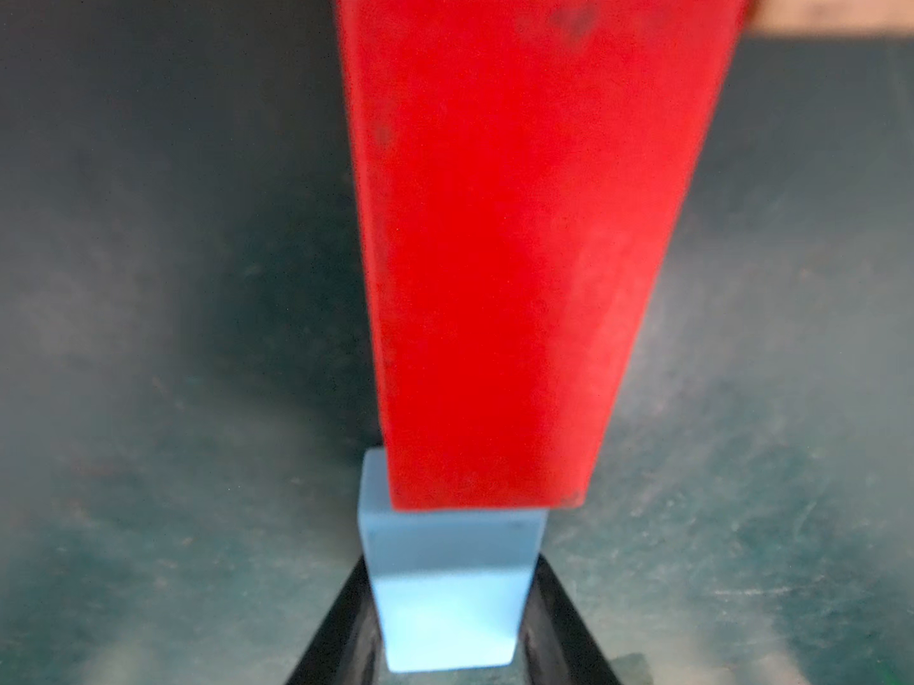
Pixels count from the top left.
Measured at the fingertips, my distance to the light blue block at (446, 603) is 1.5 cm.
